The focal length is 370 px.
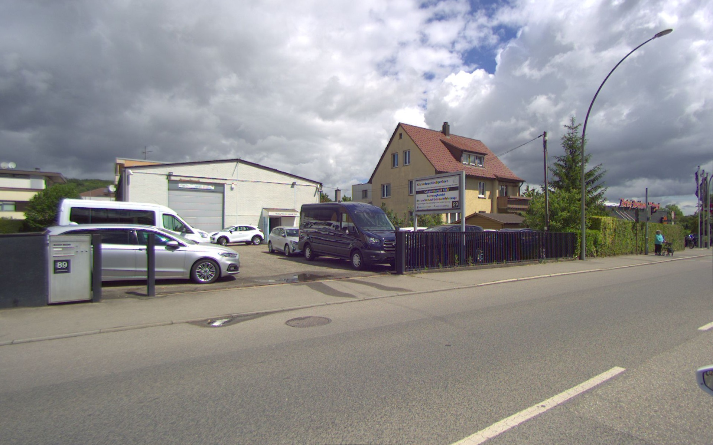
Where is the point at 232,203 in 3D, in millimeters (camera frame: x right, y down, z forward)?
(-10123, -1633, 29200)

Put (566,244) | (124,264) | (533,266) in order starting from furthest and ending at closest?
(566,244)
(533,266)
(124,264)

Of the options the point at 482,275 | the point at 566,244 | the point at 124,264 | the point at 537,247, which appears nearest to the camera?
the point at 124,264

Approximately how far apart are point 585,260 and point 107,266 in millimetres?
18671

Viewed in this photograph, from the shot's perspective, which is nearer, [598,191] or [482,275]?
[482,275]

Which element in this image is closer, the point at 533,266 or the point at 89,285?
the point at 89,285

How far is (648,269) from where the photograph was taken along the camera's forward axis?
13.9 m

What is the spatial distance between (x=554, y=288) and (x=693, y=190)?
41.3 m

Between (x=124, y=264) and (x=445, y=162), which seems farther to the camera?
(x=445, y=162)

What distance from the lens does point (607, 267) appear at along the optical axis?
1465cm

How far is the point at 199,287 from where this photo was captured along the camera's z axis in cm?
846

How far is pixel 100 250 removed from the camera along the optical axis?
28.1 feet

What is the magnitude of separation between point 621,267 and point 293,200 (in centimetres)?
2424

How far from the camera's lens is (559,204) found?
65.7 ft

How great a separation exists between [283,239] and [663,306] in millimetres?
15212

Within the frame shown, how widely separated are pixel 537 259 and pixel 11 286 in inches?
693

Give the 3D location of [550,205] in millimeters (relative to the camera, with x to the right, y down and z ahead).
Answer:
(10033, -1012, 19174)

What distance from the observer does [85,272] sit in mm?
7217

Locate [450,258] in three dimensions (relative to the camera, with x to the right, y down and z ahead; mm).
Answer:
(4050, 1406, 16188)

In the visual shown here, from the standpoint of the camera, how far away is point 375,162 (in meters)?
37.8

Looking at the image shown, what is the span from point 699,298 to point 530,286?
10.8 feet

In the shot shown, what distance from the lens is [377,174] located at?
37.7 meters

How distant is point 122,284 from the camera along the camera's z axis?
8623 mm
